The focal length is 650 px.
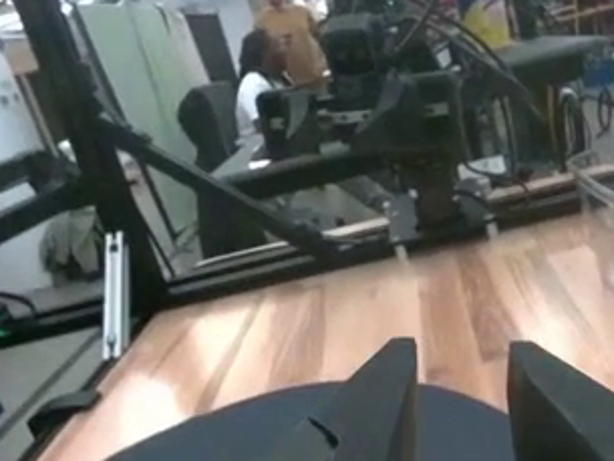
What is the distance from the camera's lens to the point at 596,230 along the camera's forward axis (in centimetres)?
62.7

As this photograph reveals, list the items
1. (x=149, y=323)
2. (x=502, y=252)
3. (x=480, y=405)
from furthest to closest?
1. (x=149, y=323)
2. (x=502, y=252)
3. (x=480, y=405)

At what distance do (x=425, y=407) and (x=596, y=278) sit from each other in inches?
8.64

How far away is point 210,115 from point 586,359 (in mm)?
3192

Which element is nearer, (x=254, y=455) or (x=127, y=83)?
(x=254, y=455)

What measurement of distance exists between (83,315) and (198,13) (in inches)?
165.95

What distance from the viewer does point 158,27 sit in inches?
173.06

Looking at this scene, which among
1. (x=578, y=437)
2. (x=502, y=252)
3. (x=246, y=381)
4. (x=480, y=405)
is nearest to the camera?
(x=578, y=437)

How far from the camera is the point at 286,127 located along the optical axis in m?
0.605

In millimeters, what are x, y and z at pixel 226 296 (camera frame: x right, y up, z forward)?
(-94, -81, 806)

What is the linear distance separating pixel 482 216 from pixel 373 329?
0.748 feet

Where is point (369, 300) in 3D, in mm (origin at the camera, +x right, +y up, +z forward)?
(65, -72, 660)

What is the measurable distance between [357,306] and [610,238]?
0.843 feet

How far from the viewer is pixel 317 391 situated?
509 millimetres

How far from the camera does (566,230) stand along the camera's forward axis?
0.679 m

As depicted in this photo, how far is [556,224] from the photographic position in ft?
2.323

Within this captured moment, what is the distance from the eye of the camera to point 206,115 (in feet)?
11.516

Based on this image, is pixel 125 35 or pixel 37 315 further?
pixel 125 35

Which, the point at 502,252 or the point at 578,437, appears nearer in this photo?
the point at 578,437

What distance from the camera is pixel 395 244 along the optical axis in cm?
75.4

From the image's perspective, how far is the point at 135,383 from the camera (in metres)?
0.635

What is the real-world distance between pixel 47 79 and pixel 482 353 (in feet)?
1.747

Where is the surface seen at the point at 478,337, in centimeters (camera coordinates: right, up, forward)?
(13.9, -8.6, 51.4)
